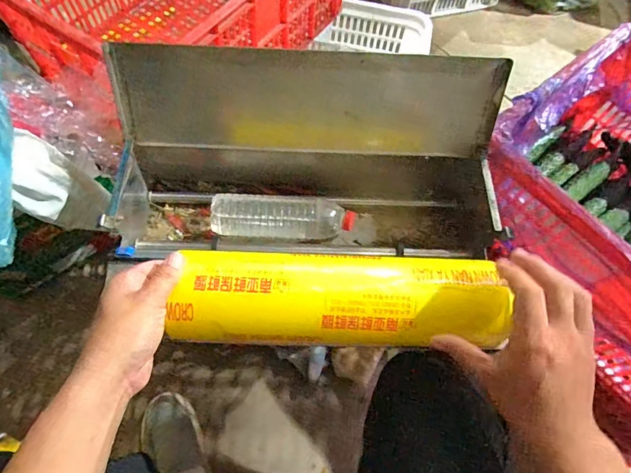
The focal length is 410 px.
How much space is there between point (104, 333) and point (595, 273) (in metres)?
0.601

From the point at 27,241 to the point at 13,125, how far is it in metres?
0.260

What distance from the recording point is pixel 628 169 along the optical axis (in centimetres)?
81.3

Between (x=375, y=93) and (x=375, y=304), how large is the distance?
0.287 metres

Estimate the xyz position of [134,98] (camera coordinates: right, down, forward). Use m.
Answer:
(-0.239, -0.183, 0.541)

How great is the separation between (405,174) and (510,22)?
3.762 ft

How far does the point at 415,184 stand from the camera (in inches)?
26.46

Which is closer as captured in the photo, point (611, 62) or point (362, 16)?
point (611, 62)

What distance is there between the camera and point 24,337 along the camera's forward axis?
2.827ft

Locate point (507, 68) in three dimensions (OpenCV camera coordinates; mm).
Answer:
(243, -214, 519)

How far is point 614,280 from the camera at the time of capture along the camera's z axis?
0.541 metres

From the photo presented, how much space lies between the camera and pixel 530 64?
4.175ft

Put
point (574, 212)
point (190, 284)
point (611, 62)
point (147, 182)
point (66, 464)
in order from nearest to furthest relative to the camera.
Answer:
point (66, 464), point (190, 284), point (574, 212), point (147, 182), point (611, 62)

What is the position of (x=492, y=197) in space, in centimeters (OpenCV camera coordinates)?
(23.2, -5.1, 53.9)

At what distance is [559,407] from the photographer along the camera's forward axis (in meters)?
0.335

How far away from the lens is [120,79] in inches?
20.32

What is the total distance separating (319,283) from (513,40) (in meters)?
1.371

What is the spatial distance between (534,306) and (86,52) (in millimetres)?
692

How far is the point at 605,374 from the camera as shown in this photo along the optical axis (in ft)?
2.198

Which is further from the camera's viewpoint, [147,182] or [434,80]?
[147,182]

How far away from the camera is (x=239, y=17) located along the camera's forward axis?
0.676 m

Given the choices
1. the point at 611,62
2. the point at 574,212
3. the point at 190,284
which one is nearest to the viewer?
the point at 190,284

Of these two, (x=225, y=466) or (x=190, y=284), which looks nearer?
(x=190, y=284)
